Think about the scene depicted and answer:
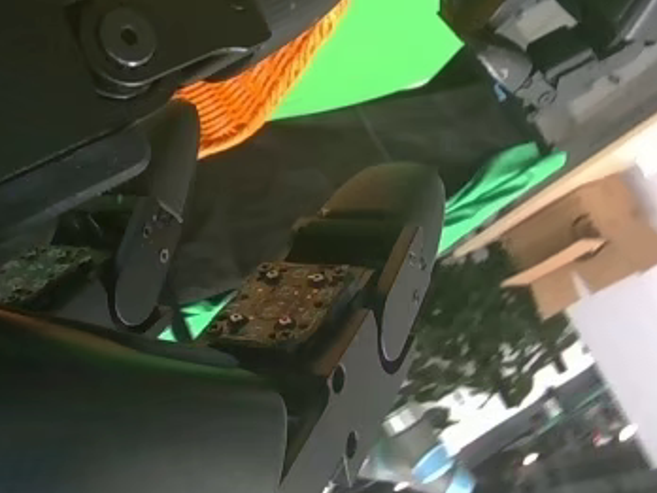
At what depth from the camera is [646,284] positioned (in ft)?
8.780

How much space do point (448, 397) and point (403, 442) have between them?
126.27 inches

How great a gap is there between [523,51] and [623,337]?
2.714m

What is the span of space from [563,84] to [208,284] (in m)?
0.718

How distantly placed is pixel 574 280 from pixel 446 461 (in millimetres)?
1481

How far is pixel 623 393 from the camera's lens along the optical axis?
114.05 inches

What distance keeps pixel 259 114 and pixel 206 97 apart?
0.139 feet

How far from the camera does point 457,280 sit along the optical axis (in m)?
4.519

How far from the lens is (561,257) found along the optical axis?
8.159ft

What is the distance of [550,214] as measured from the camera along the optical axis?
2502 millimetres

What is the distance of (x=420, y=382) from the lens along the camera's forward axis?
4.513 m

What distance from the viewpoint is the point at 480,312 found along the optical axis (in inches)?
177.26

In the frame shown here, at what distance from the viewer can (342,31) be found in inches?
26.78

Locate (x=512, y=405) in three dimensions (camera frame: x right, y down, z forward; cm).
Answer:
(110.4, 95.4, 449.5)

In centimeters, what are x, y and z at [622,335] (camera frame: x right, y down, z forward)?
(110.3, 33.4, 281.5)

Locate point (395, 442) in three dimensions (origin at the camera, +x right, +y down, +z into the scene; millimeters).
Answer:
(125, 369, 1399)

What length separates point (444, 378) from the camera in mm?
4496
